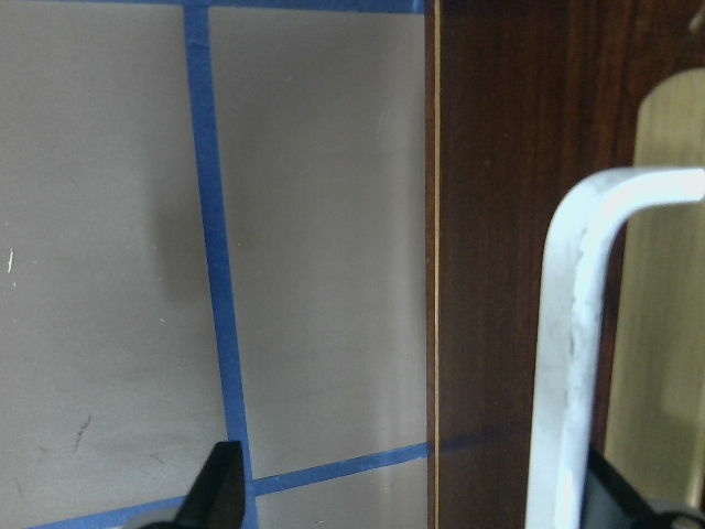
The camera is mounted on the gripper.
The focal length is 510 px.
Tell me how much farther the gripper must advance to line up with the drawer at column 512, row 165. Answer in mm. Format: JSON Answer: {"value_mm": 46}
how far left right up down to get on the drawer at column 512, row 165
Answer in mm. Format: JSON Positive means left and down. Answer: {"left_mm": -47, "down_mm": -91}
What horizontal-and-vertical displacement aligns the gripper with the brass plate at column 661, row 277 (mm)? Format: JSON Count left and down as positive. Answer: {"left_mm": -66, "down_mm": -58}
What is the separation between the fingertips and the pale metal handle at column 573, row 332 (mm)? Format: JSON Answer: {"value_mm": 66}
